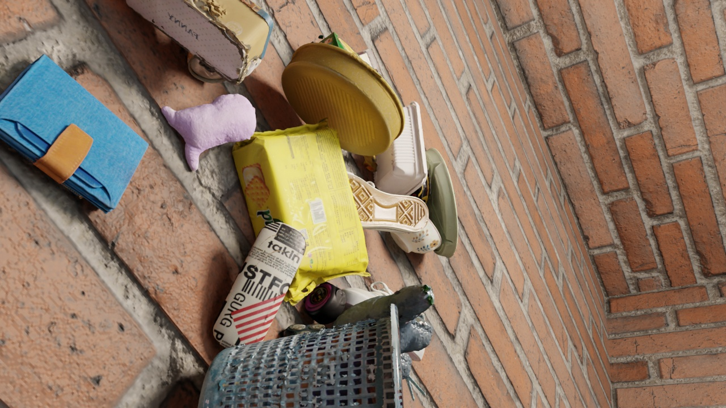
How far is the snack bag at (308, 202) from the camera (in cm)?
73.0
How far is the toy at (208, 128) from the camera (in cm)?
64.8
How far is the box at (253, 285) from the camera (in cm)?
62.1
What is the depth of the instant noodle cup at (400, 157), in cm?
101.1
